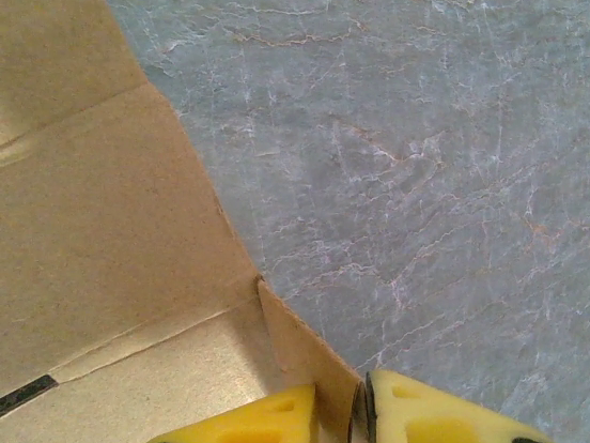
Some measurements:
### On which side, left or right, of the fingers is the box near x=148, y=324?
left

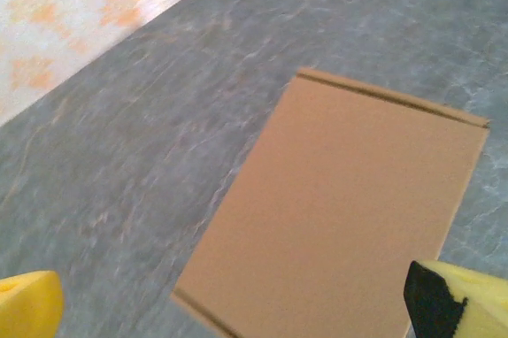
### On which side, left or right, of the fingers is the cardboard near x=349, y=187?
right

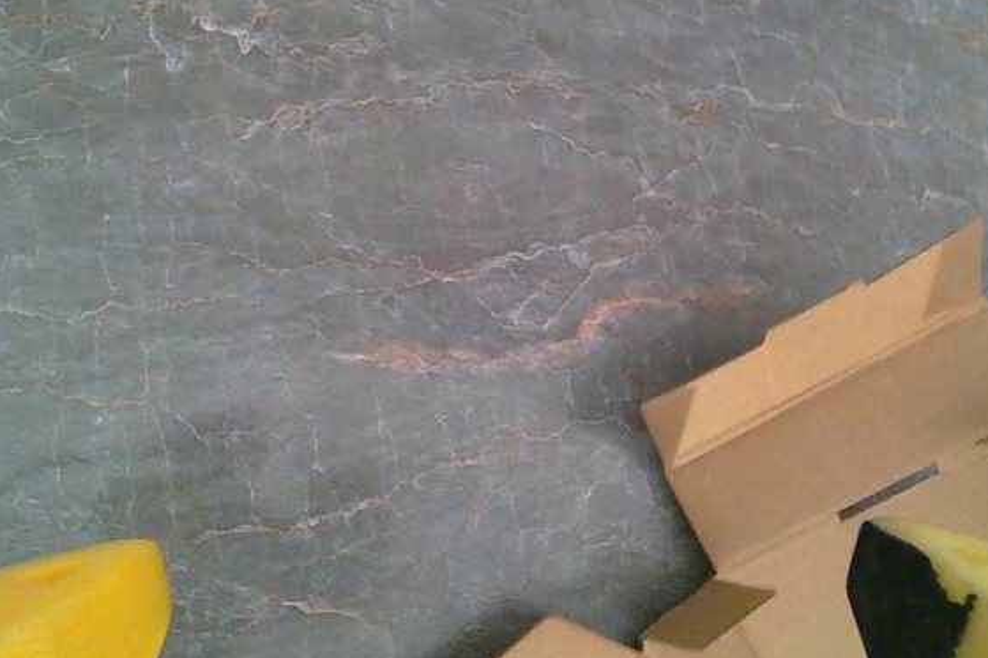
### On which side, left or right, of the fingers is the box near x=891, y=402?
right

